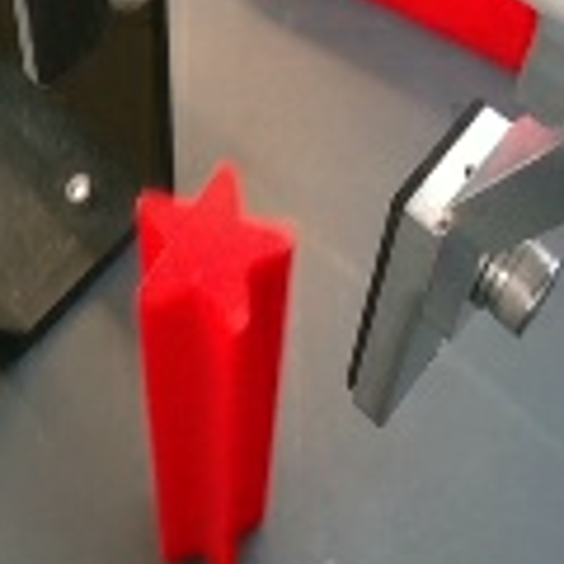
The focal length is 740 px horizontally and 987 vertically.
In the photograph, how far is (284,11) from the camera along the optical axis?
14.13 inches

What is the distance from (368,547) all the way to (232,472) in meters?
0.070

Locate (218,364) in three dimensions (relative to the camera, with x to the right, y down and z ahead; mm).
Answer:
(-14, 13, 156)

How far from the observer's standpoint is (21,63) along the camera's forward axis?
31.8cm

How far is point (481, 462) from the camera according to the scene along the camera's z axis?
0.252 m

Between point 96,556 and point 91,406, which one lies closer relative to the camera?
point 96,556

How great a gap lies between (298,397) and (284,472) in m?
0.023

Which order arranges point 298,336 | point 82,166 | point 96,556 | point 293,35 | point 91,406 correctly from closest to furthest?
1. point 96,556
2. point 91,406
3. point 298,336
4. point 82,166
5. point 293,35

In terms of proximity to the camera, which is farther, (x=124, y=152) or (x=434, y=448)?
(x=124, y=152)

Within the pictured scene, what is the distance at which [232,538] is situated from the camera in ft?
0.678

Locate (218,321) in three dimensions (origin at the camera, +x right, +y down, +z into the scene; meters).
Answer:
(-0.013, 0.006, 0.149)

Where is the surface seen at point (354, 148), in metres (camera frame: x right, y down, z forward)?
(0.029, -0.042, 0.318)

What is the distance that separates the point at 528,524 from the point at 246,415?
11.4cm

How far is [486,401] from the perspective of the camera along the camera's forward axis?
0.263 metres

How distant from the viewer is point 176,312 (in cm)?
15.1

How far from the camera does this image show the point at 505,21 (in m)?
0.337

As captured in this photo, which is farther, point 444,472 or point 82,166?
point 82,166

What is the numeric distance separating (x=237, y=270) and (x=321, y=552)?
0.105m

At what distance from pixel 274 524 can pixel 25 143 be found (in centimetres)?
15.9

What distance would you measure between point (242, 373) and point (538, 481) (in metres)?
0.133

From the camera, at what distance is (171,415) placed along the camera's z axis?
175 mm

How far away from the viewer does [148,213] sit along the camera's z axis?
0.157m

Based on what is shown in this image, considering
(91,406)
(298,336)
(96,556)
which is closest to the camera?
(96,556)
